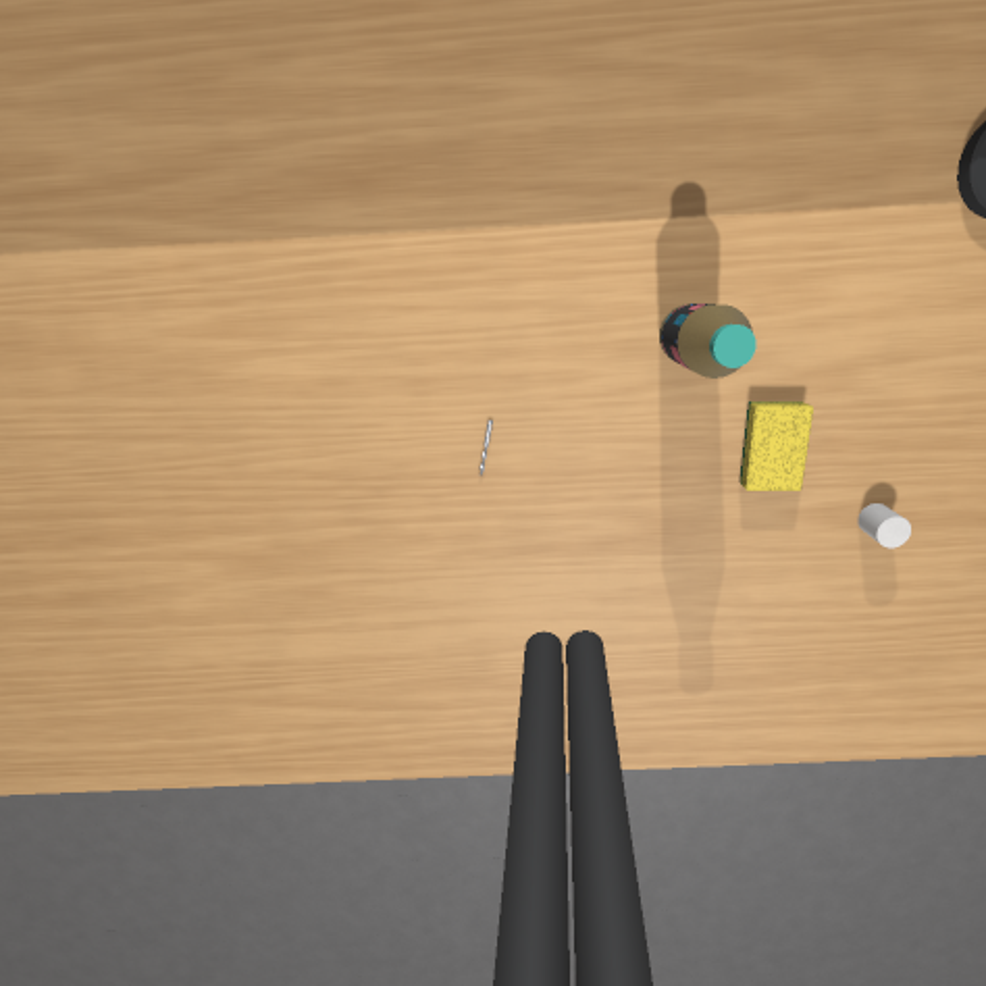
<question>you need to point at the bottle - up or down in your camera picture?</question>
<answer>up</answer>
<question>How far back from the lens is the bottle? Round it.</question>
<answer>~41 cm</answer>
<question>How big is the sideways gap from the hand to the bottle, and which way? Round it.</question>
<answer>11 cm right</answer>
